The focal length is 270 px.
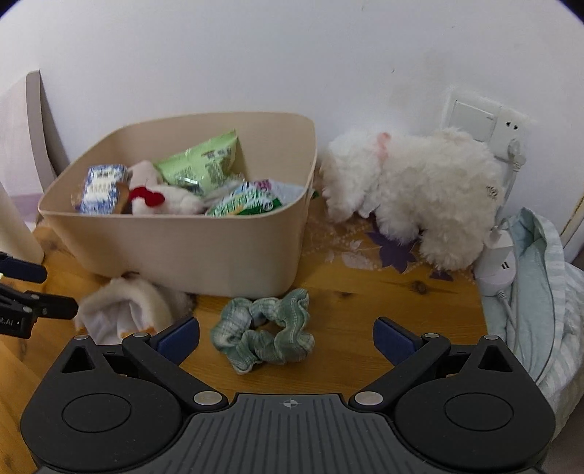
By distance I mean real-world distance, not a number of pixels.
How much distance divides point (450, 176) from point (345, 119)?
190 mm

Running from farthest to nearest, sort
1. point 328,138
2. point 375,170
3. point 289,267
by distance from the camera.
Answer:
point 328,138
point 375,170
point 289,267

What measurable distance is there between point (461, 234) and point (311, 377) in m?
0.201

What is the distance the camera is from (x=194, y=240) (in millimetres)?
185

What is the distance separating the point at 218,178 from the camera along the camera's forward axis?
294 millimetres

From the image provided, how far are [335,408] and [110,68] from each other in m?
0.553

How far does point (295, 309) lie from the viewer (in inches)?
7.69

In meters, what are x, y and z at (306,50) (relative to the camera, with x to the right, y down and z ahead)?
(0.022, -0.273, 0.285)

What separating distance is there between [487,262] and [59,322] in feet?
1.754

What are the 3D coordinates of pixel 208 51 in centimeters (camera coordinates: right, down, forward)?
(-11.7, -29.5, 29.8)

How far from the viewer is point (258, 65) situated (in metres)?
0.310

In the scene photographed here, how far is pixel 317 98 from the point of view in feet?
1.105

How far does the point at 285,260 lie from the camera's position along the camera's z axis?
0.218 m

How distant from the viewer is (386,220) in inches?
11.95

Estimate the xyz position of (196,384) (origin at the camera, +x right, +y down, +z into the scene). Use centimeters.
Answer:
(-2.4, 3.3, 6.3)

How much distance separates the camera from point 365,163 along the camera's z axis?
29.6 centimetres

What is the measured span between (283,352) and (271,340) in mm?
26

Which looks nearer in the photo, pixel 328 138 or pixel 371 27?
pixel 371 27

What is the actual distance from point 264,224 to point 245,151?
0.206 m

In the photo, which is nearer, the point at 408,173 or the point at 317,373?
the point at 317,373

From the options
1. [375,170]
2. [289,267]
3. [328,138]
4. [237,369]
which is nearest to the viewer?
[237,369]

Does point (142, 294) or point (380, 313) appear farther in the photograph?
point (380, 313)

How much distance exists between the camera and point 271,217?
0.553 feet
